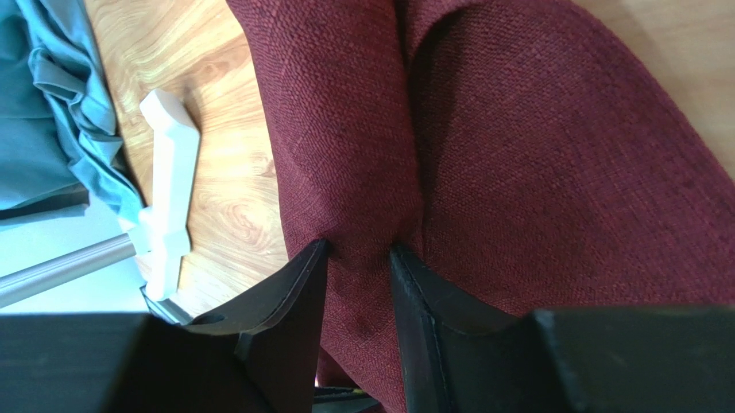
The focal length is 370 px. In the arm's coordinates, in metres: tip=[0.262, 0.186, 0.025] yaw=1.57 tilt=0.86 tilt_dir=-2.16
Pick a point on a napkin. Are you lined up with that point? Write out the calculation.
Napkin: at (553, 146)
Where the gripper would land, going straight down: (381, 236)
Error right in the image ≈ 0.061 m
Error up in the image ≈ 0.052 m
Image right, in the arm's axes = (cos(yaw), sin(yaw)) = (cos(1.57), sin(1.57)) = (0.001, 1.000)
Image up, in the arm's axes = (-sin(yaw), cos(yaw)) = (-1.000, 0.001)
Move = error right × image right + error up × image up = 0.061 × (0.001, 1.000) + 0.052 × (-1.000, 0.001) = (-0.052, 0.061) m
Target = tip + move = (0.262, 0.186) + (-0.052, 0.061) = (0.210, 0.247) m
Length of the move = √((-0.052)² + 0.061²) = 0.080 m
Lined up (within 0.02 m)? 0.080 ≥ 0.02, so no
